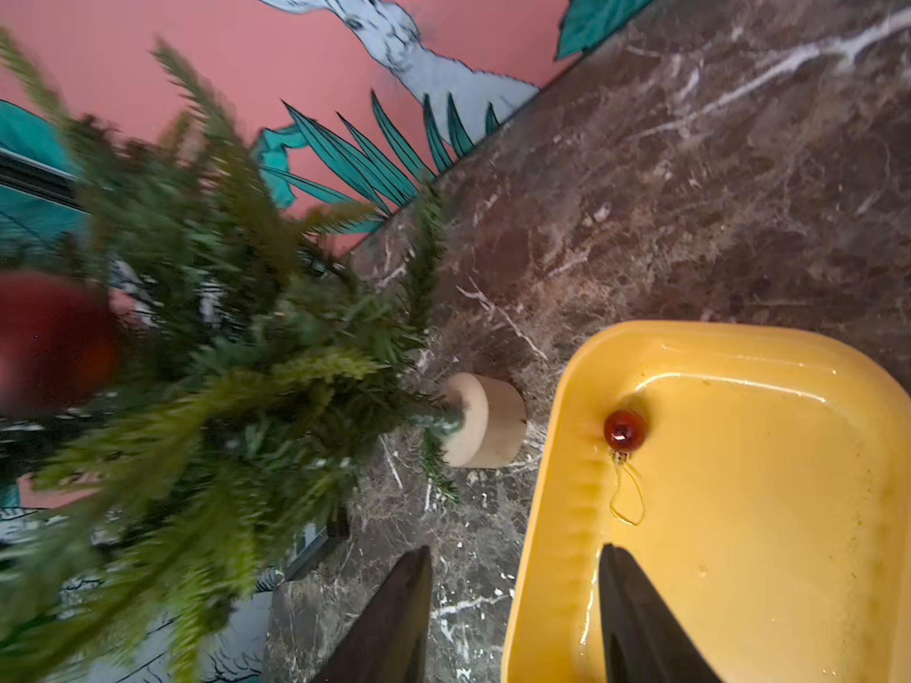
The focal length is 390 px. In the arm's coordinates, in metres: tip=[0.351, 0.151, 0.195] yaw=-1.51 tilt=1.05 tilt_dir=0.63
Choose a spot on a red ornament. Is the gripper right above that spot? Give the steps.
Red ornament: at (623, 429)
Where the gripper would land: (731, 534)
Error right in the image ≈ -0.049 m
Error up in the image ≈ 0.058 m
Image right, in the arm's axes = (cos(yaw), sin(yaw)) = (cos(-1.51), sin(-1.51)) = (0.061, -0.998)
Image up, in the arm's axes = (-sin(yaw), cos(yaw)) = (0.998, 0.061)
Move = error right * image right + error up * image up = -0.049 * (0.061, -0.998) + 0.058 * (0.998, 0.061) = (0.055, 0.052) m
New position = tip + move = (0.351, 0.151) + (0.055, 0.052) = (0.406, 0.203) m
Distance to move = sqrt(0.055^2 + 0.052^2) = 0.076 m
Lined up (within 0.02 m)? 0.076 >= 0.02, so no
